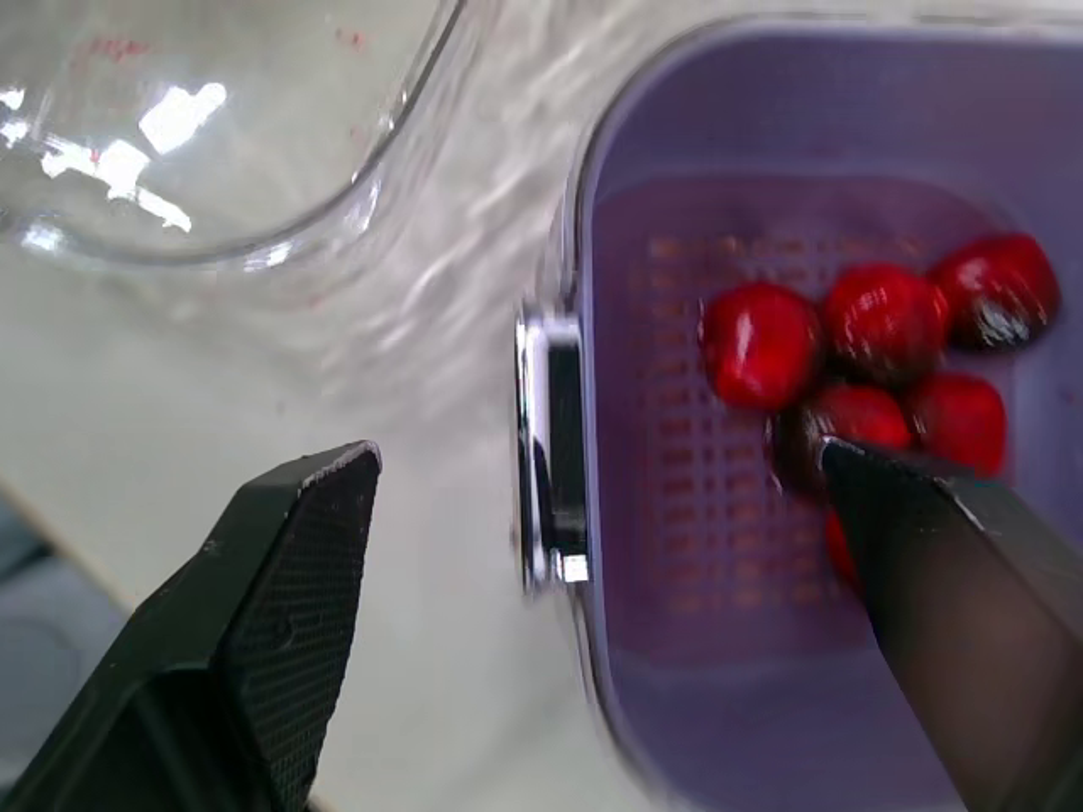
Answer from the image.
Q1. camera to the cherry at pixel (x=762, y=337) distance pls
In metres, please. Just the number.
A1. 0.162

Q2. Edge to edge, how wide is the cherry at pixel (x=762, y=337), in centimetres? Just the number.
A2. 2.9

